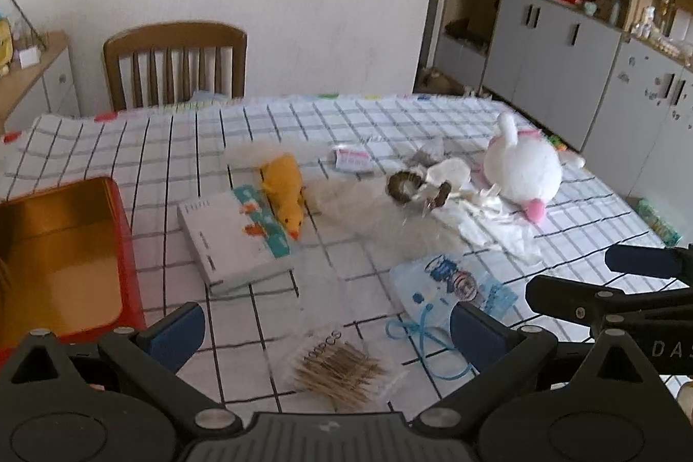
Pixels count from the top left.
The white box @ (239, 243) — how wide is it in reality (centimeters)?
8.2 centimeters

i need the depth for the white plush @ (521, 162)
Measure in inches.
16.7 inches

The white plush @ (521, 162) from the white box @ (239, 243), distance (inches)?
13.3 inches

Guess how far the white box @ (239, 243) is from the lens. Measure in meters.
0.335 meters

